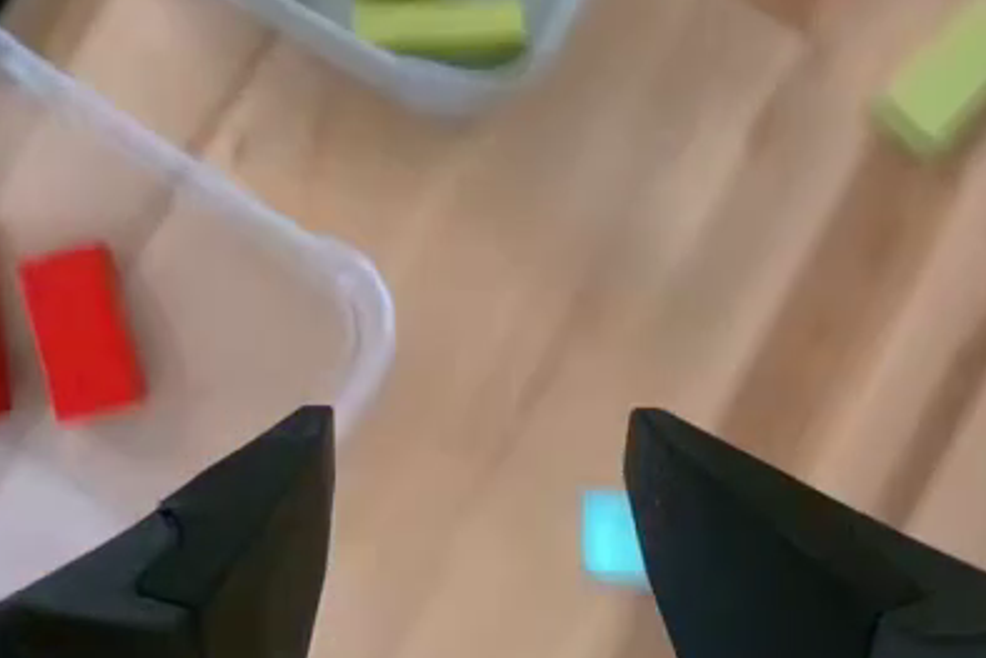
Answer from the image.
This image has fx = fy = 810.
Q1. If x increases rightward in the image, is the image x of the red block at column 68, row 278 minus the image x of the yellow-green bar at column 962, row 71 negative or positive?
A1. negative

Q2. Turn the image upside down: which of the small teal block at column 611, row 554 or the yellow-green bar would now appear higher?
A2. the small teal block

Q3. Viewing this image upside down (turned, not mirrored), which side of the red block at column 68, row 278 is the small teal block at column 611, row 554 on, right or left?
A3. left

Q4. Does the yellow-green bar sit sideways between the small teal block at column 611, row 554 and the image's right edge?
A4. yes

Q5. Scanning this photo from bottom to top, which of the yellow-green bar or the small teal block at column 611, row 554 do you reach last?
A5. the yellow-green bar

